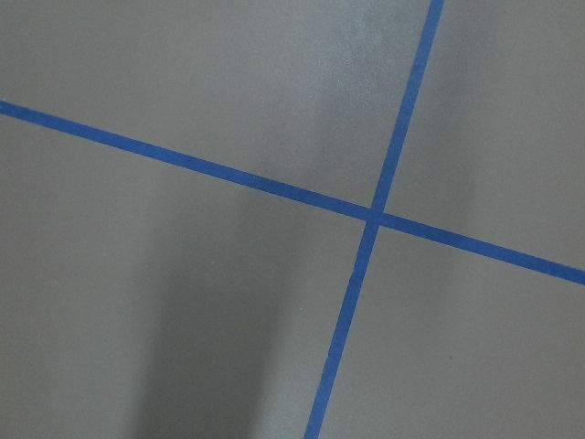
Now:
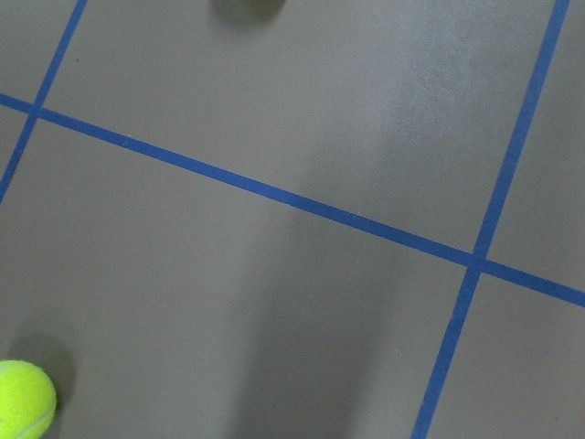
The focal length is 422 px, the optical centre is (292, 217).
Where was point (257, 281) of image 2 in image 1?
[156, 249]
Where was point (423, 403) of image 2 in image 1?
[328, 357]
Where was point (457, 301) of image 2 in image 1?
[357, 255]
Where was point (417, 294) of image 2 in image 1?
[319, 251]
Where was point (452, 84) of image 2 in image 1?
[346, 38]
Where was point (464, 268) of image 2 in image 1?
[363, 222]
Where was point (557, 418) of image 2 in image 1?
[451, 359]
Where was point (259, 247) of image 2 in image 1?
[156, 213]
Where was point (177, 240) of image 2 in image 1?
[66, 210]
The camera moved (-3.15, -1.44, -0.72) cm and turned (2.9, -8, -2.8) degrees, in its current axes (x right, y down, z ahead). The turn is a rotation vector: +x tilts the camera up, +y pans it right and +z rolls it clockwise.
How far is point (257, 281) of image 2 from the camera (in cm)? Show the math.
In image 1: (156, 249)
Lens distortion: small
With the camera's turn undone = (156, 249) rotated by (-2.9, 8, 2.8) degrees = (216, 264)
Parallax in x = 216 - 257 = -41 px
Pixels from centre = 216 - 292 = -76 px
Depth = (focal length * move right - pixels from centre * move ahead) / parallax = (422 * (-3.15) - (-76) * (-0.72)) / (-41) = (-1329.3 - 54.72) / (-41) = -1384.02 / (-41) = 33.8 cm
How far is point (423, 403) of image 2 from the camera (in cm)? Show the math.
In image 1: (328, 357)
Lens distortion: small
With the camera's turn undone = (328, 357) rotated by (-2.9, 8, 2.8) degrees = (382, 388)
Parallax in x = 382 - 423 = -41 px
Pixels from centre = 382 - 292 = 90 px
Depth = (focal length * move right - pixels from centre * move ahead) / parallax = (422 * (-3.15) - 90 * (-0.72)) / (-41) = (-1329.3 - (-64.8)) / (-41) = -1264.5 / (-41) = 30.8 cm
